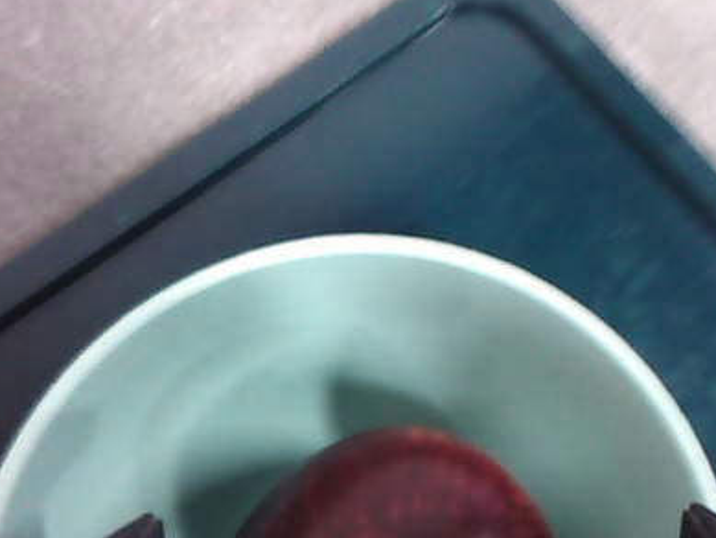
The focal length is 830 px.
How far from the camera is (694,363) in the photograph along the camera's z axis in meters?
0.209

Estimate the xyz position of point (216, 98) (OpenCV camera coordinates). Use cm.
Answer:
(-3.6, -4.3, 22.1)

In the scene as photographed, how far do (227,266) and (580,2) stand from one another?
0.503 feet

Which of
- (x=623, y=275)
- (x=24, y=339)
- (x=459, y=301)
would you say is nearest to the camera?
(x=459, y=301)

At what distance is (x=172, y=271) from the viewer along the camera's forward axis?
0.202 metres

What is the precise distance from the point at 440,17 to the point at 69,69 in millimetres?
97

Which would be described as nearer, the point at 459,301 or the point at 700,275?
the point at 459,301

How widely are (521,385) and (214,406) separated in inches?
2.54

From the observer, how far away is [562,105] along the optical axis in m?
0.231

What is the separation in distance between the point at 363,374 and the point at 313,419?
0.054 ft

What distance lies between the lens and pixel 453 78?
22.9cm

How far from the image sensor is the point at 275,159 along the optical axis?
215 mm

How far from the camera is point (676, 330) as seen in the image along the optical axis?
0.211 meters

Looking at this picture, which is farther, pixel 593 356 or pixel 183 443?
pixel 183 443

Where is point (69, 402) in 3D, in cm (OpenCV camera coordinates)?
(-4.4, 2.1, 13.2)

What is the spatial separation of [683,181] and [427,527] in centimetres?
13.5

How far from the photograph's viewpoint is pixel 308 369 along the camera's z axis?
18.3 centimetres

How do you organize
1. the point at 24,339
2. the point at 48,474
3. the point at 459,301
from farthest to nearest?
the point at 24,339 > the point at 459,301 > the point at 48,474

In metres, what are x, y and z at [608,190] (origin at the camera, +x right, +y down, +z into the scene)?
(0.068, -0.021, 0.223)

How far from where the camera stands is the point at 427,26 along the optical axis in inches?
9.21

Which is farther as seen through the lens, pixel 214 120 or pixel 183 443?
pixel 214 120

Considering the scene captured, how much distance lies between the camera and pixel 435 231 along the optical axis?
0.214 metres

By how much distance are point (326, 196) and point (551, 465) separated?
0.088 metres
